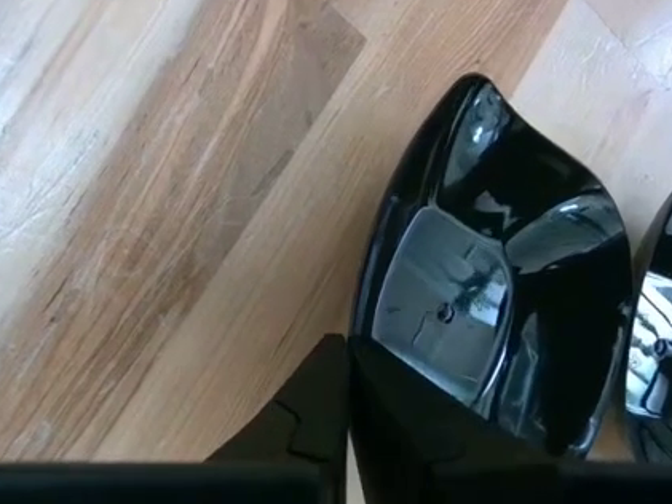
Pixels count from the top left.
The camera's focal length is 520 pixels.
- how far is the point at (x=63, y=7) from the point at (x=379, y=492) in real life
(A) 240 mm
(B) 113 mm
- (B)
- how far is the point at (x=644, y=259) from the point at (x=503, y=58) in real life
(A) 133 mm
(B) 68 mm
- (B)
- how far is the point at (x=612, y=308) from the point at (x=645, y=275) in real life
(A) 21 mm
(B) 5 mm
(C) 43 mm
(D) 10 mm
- (A)
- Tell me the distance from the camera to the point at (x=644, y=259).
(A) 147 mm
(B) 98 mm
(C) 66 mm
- (A)
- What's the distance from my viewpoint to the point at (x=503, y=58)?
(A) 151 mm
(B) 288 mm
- (A)
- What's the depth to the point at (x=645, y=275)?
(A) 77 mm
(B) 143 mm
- (B)
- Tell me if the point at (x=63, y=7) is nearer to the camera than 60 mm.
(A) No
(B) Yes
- (A)
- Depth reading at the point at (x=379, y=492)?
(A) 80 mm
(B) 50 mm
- (A)
